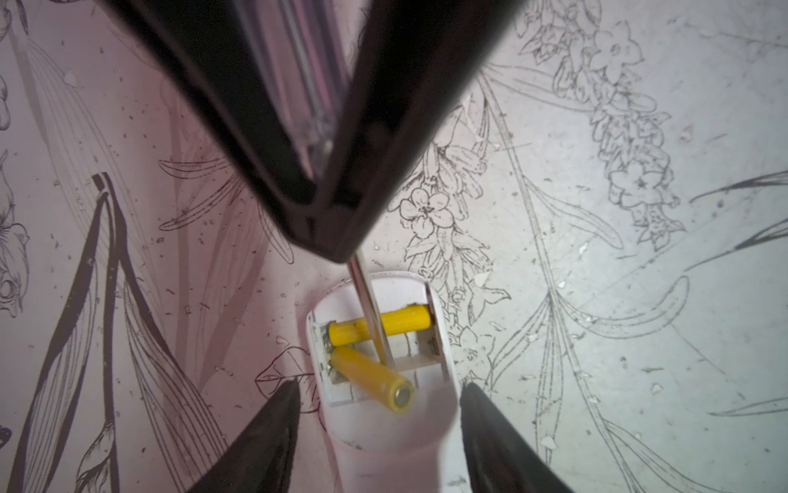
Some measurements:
The displacement from the fingertips to the white plastic remote at (384,448) in the end-effector frame is 3 millimetres to the right, 22 millimetres down and 2 millimetres back.
